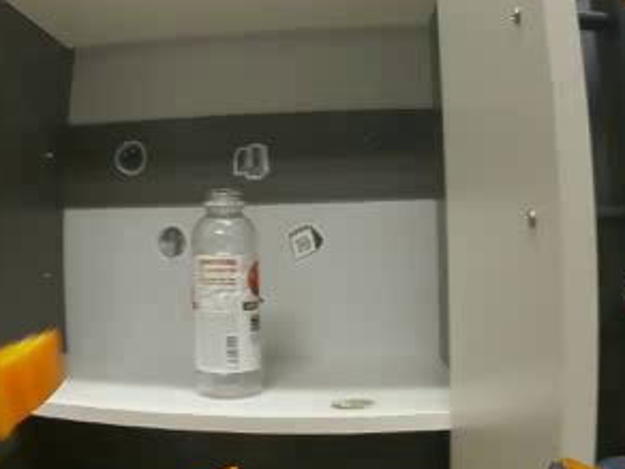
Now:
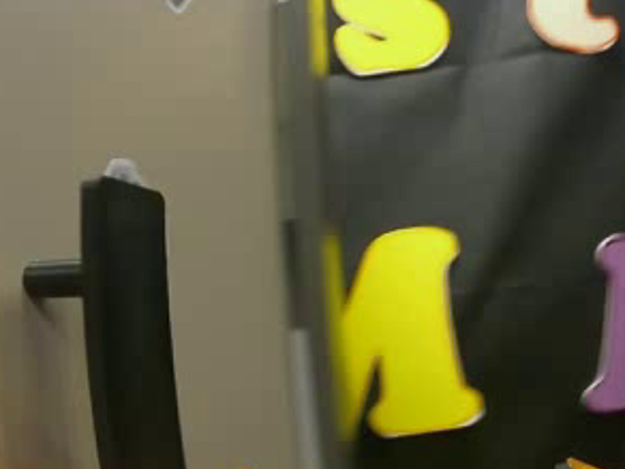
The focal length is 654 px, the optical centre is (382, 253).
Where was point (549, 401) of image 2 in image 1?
hidden
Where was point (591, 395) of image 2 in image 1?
out of view
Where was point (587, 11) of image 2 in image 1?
out of view
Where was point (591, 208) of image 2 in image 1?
out of view
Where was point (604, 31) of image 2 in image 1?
out of view
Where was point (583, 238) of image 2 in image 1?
out of view
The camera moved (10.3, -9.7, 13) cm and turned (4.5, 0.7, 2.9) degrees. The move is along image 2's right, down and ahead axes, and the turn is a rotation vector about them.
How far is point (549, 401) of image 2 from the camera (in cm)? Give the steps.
Same point in image 1: hidden, so can't triangulate
Estimated depth ≈ 90.1 cm
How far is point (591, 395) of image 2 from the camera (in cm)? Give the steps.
Same point in image 1: out of view, so can't triangulate
Estimated depth ≈ 90.6 cm
